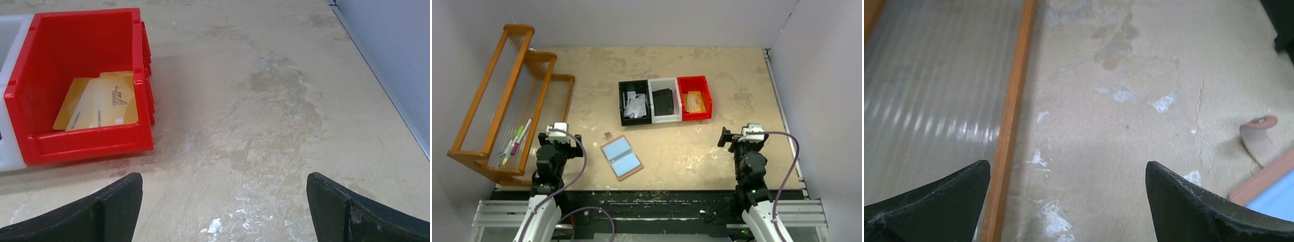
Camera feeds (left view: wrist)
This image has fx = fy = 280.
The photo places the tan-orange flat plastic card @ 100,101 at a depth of 32.5 centimetres.
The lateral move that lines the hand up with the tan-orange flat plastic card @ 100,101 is 14.7 centimetres to the left.
